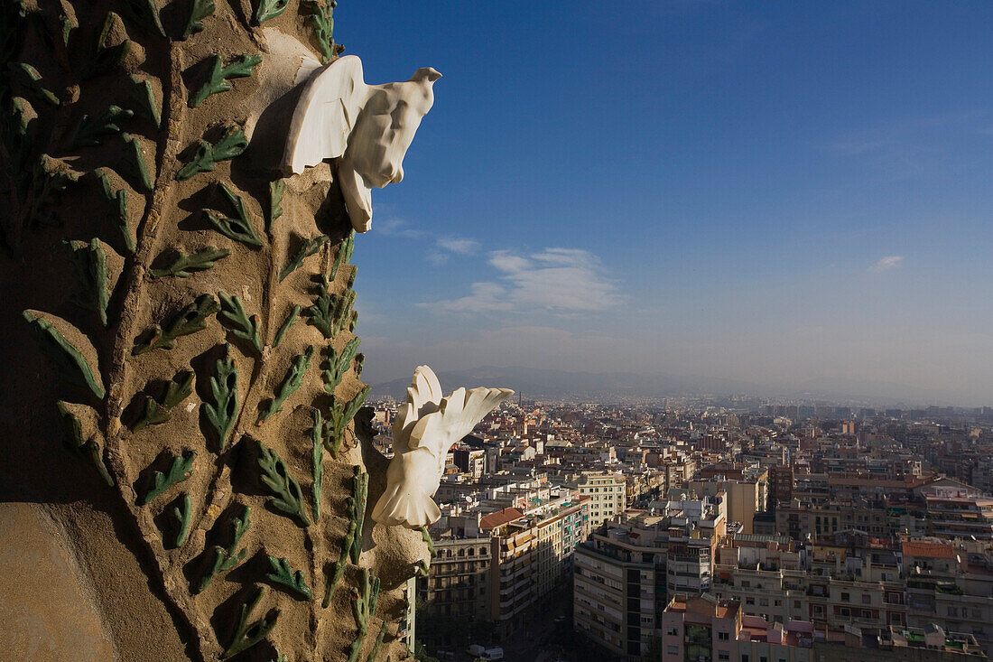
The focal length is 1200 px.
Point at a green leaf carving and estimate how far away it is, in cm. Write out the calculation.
Pixel: (317, 463)
Edge pixels: (316, 521), (318, 408)
Size in the image = √((318 - 316)² + (521 - 408)²) = 113 px
Physical size ≈ 46.3 cm
Depth = focal length · physical size / size in the image = 1200 · 46.3 / 113 = 491.7 cm
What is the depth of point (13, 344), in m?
4.726
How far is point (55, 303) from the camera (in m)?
4.696
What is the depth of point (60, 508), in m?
4.595
